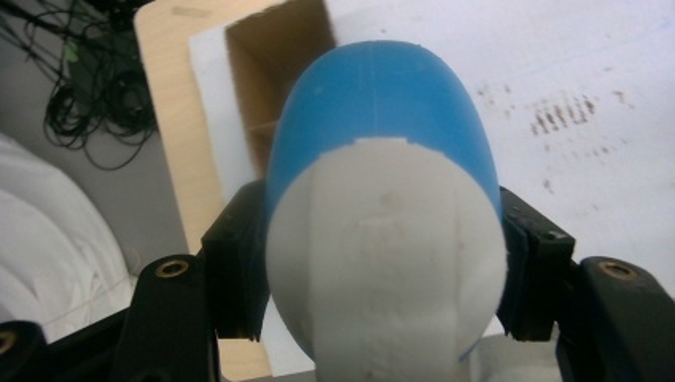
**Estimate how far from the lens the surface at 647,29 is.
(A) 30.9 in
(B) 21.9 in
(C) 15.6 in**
(C) 15.6 in

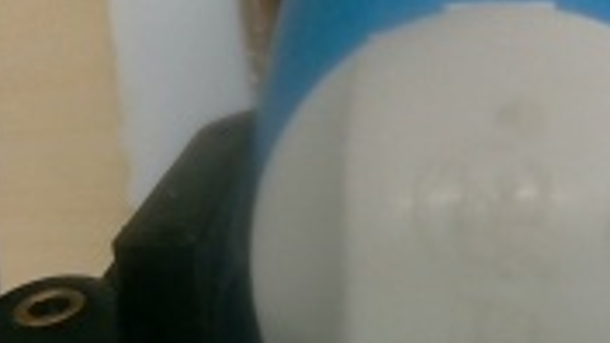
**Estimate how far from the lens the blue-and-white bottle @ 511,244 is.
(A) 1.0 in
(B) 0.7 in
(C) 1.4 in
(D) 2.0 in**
(D) 2.0 in

